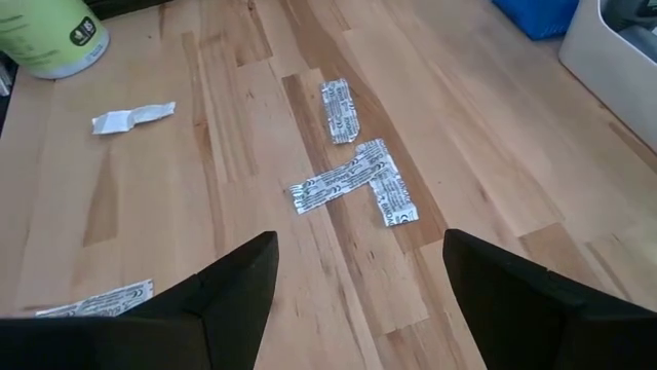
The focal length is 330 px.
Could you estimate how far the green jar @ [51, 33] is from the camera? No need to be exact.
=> around 368 millimetres
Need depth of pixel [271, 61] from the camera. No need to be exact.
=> around 388 millimetres
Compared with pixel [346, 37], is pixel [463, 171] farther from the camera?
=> no
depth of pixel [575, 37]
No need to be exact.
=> around 313 millimetres
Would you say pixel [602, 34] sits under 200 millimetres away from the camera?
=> no
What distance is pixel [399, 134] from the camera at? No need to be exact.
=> around 319 millimetres
